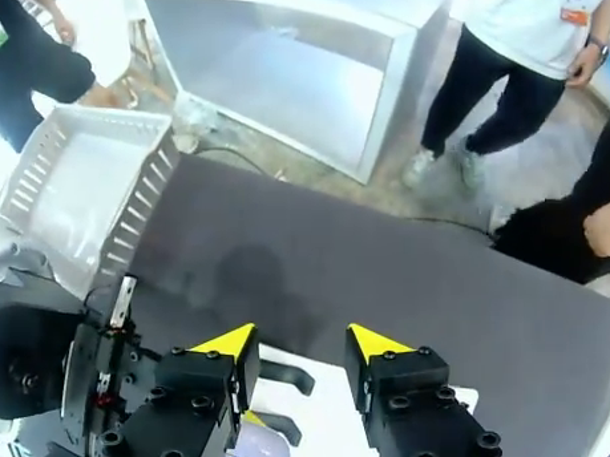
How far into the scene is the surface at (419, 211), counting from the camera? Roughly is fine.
1118mm
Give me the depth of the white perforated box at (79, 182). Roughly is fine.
361mm
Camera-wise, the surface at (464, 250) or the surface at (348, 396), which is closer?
the surface at (348, 396)
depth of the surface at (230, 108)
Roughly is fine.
1268mm
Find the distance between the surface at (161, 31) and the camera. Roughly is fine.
916mm
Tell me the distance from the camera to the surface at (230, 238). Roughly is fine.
321mm
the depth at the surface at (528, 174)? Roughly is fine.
1133mm
